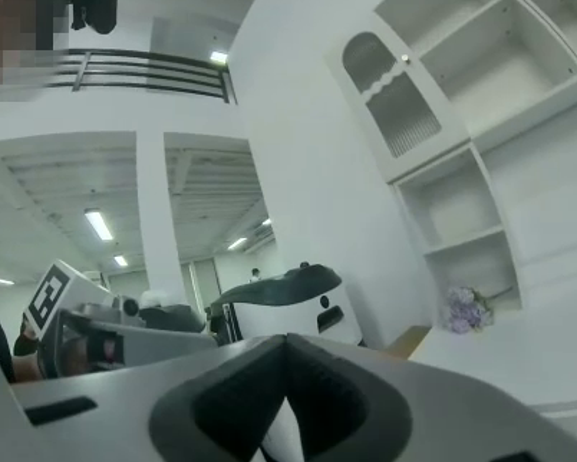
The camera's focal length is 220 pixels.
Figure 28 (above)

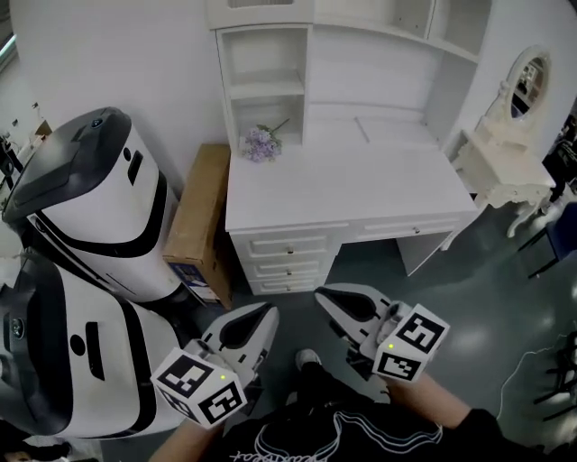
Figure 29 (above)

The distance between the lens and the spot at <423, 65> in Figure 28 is fifty-five centimetres.
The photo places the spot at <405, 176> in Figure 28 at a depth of sixty-five centimetres.
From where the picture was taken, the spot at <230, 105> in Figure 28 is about one hundred ninety-eight centimetres away.
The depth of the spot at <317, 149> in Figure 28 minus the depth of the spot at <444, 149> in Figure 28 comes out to seventy-seven centimetres.
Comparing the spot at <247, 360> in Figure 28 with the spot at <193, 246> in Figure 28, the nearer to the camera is the spot at <247, 360> in Figure 28.
